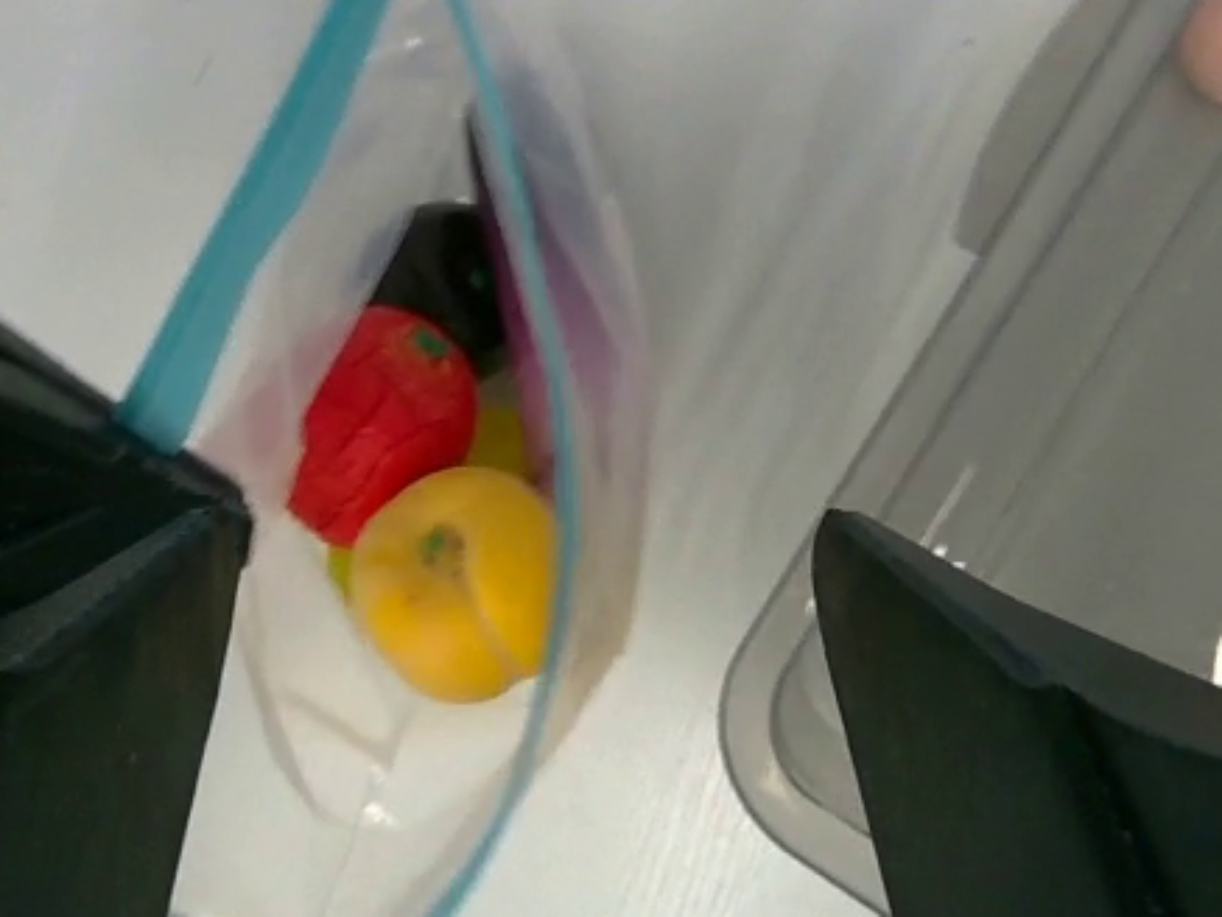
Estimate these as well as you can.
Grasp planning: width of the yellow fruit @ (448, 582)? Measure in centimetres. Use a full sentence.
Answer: The true width of the yellow fruit @ (448, 582) is 5.9 centimetres.
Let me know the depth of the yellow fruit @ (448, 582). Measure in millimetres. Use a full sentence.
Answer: The yellow fruit @ (448, 582) sits 288 millimetres from the camera.
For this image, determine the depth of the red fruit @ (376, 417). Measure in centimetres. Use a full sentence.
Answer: The red fruit @ (376, 417) appears at a camera distance of 30.8 centimetres.
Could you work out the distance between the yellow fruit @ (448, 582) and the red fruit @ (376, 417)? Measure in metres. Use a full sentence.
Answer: The actual distance between the yellow fruit @ (448, 582) and the red fruit @ (376, 417) is close to 0.052 metres.
